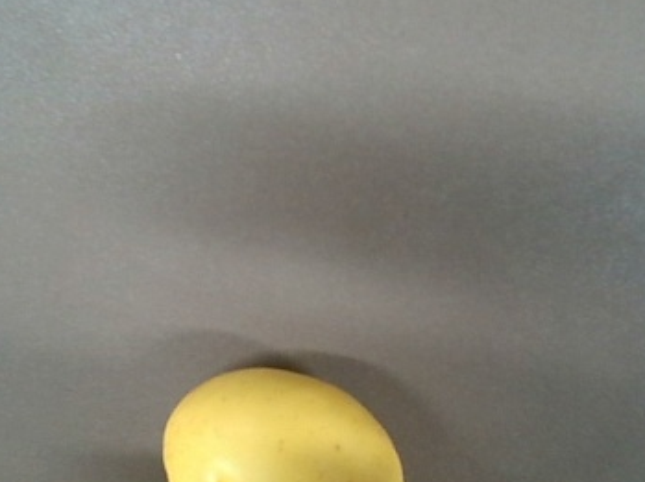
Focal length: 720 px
The image puts the surface at (x=209, y=65) at a depth of 15.0 centimetres.
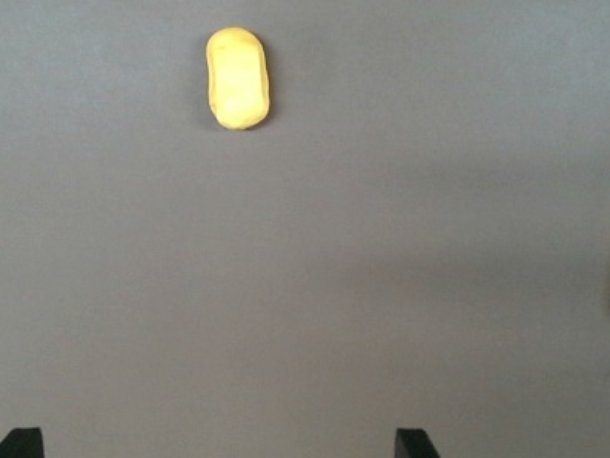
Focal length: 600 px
The image puts the surface at (x=122, y=320) at a depth of 63.5 centimetres.
